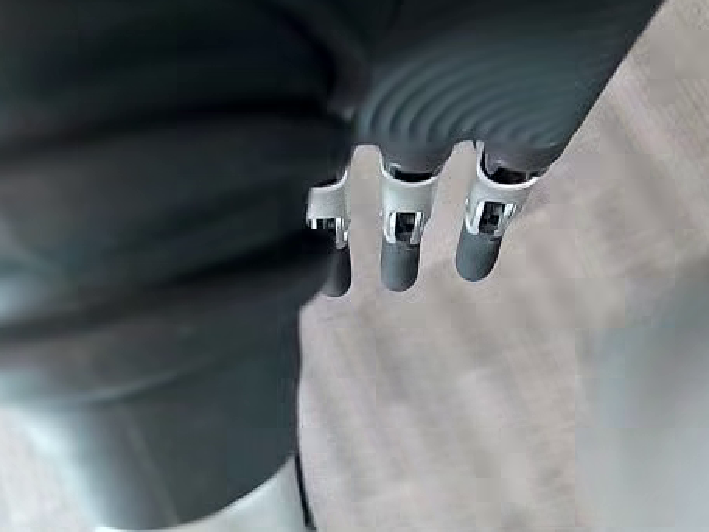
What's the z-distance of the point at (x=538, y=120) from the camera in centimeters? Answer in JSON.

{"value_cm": 10.0}

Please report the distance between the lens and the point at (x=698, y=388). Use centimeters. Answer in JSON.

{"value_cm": 15.6}

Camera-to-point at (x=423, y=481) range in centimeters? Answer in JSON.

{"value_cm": 59.5}

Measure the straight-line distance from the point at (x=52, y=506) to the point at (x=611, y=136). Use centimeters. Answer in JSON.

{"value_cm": 115.8}

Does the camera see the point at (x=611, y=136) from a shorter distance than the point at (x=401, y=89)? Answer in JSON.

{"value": false}

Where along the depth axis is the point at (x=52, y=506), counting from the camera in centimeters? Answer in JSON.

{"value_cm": 90.8}

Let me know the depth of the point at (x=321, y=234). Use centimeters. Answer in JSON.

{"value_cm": 6.6}

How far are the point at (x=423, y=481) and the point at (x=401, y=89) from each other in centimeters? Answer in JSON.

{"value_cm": 61.0}

